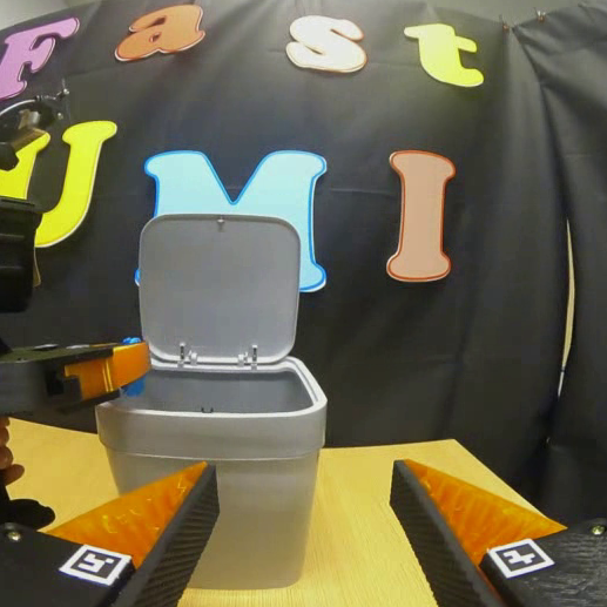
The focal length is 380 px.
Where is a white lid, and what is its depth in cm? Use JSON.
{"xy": [220, 258], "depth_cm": 41.4}
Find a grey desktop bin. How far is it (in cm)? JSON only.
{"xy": [220, 317], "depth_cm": 43.4}
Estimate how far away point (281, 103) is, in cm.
62.0
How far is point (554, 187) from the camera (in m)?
0.689
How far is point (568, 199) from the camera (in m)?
0.651
